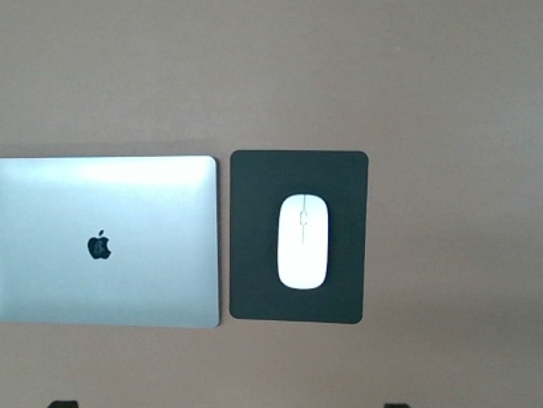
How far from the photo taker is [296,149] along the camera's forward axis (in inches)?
24.31

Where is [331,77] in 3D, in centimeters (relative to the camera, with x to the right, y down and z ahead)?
(6.9, -14.6, 60.9)

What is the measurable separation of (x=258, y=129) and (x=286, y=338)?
25.8 centimetres

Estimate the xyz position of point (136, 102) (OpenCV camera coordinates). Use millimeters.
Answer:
(-165, -122, 631)

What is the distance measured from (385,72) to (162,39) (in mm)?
266

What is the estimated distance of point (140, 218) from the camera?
0.630 metres

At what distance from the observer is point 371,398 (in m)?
0.629

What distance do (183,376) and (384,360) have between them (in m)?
0.255

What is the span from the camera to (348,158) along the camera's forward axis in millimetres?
612

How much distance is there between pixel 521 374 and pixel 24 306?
0.630m

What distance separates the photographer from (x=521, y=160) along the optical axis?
596 mm

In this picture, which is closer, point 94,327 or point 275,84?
point 275,84

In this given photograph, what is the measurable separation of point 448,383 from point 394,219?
0.697ft

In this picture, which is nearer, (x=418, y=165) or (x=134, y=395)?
(x=418, y=165)

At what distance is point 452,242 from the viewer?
609 millimetres

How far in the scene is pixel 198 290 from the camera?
631mm

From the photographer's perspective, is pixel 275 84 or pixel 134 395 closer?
pixel 275 84

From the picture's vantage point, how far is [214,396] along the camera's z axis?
0.647m

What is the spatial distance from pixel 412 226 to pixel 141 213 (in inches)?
12.87

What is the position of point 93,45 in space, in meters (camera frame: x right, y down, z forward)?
(-0.216, -0.191, 0.631)

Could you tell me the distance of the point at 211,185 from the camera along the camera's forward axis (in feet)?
2.028
